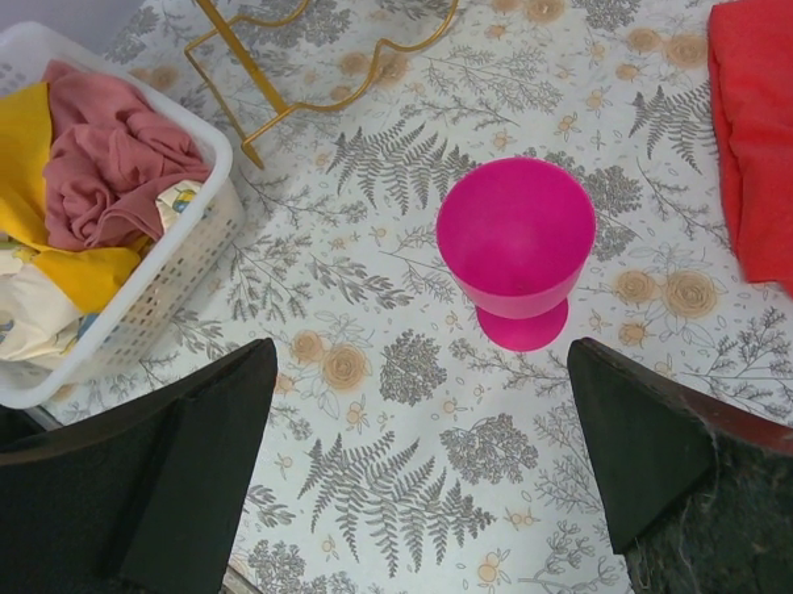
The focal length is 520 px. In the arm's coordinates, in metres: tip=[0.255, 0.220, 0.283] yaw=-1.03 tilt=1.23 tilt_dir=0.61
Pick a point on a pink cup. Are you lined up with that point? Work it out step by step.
Pink cup: at (516, 229)
Where the gripper would land, going straight down: (501, 427)
Error right in the picture ≈ 0.024 m
Error up in the picture ≈ 0.122 m
Picture right, in the arm's axes = (cos(yaw), sin(yaw)) = (cos(-1.03), sin(-1.03)) = (0.515, -0.857)
Picture up, in the arm's axes = (-sin(yaw), cos(yaw)) = (0.857, 0.515)
Move = error right × picture right + error up × picture up = 0.024 × (0.515, -0.857) + 0.122 × (0.857, 0.515) = (0.117, 0.042) m
New position = tip + move = (0.255, 0.220) + (0.117, 0.042) = (0.372, 0.262) m
Distance to move = √(0.117² + 0.042²) = 0.124 m
Lined up (within 0.02 m)? 0.124 ≥ 0.02, so no
